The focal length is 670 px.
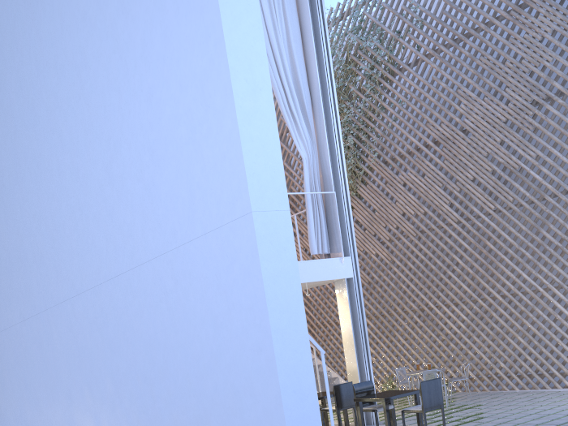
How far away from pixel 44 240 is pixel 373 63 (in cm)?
387

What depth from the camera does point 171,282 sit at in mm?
3713

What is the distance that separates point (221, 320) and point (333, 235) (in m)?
2.53

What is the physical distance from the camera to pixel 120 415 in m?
4.64

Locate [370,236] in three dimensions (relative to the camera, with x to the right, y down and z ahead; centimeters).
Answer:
(96, 26, 780)

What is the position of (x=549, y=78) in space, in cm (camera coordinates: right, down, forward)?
(221, -104, 627)

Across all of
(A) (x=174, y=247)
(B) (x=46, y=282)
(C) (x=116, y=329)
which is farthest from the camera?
(B) (x=46, y=282)

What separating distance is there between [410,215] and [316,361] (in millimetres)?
1863

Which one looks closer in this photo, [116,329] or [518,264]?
[116,329]

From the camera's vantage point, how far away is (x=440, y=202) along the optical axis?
708cm

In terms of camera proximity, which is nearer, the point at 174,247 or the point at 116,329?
the point at 174,247

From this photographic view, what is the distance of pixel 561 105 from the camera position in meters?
6.24

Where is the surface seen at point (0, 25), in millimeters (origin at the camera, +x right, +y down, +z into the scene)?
(-2091, -1273, 5848)

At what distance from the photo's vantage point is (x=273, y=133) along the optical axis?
3.13m

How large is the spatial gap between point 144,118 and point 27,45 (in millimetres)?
1960

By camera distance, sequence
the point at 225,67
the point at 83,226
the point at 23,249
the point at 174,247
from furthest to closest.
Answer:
the point at 23,249
the point at 83,226
the point at 174,247
the point at 225,67

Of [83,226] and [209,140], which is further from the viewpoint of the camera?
[83,226]

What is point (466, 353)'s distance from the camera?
268 inches

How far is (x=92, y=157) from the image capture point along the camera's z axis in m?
4.53

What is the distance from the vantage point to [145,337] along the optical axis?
13.4 feet

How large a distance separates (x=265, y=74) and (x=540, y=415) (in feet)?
10.2

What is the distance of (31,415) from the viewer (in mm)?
7078

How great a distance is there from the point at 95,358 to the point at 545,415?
335 centimetres
